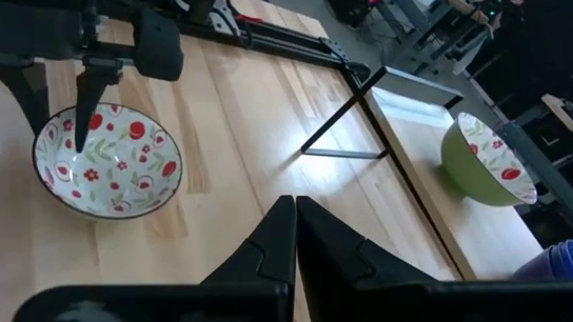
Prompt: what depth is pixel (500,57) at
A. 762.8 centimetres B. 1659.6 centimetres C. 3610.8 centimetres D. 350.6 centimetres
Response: D.

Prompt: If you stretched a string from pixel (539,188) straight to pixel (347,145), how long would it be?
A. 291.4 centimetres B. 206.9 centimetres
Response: A.

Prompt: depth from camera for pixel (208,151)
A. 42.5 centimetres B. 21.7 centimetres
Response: A.

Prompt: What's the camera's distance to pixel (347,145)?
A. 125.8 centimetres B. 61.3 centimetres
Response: B.

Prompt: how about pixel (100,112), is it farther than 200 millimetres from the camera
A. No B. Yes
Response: B.

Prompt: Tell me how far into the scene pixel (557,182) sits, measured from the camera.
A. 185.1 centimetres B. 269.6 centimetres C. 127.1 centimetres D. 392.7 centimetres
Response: B.

